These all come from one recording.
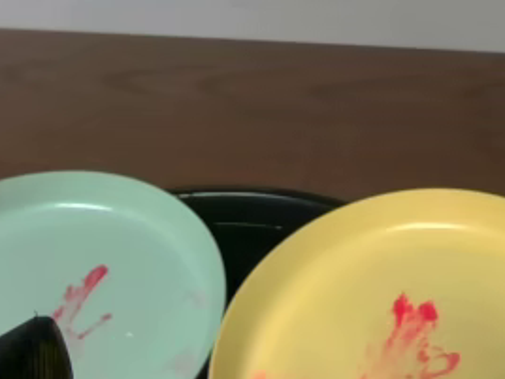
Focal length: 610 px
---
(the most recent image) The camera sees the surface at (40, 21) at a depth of 0.70 meters.
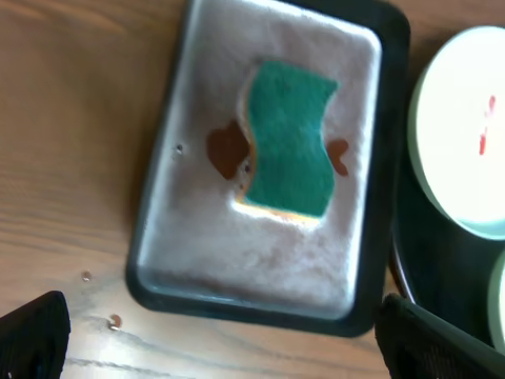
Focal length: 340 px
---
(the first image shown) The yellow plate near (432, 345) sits 0.28 meters from the camera.
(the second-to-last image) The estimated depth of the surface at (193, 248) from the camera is 0.34 meters.
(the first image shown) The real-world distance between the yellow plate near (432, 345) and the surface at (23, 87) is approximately 0.44 meters.
